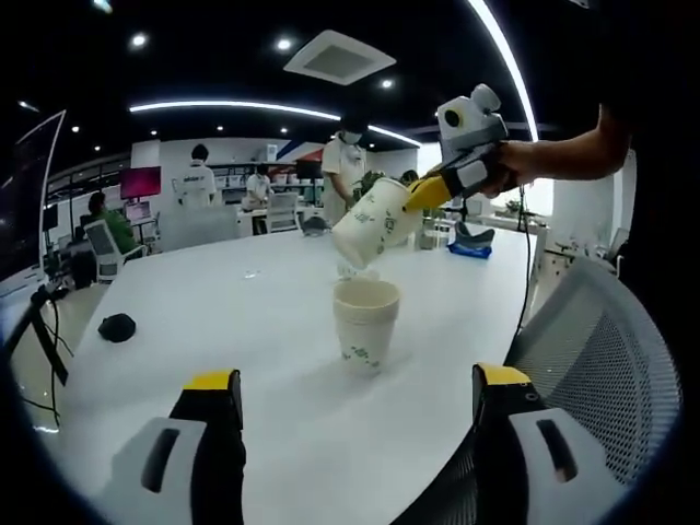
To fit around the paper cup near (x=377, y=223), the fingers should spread 5.6 centimetres.
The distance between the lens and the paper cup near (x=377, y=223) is 22.0 centimetres.
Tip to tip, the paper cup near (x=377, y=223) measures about 9.2 centimetres.
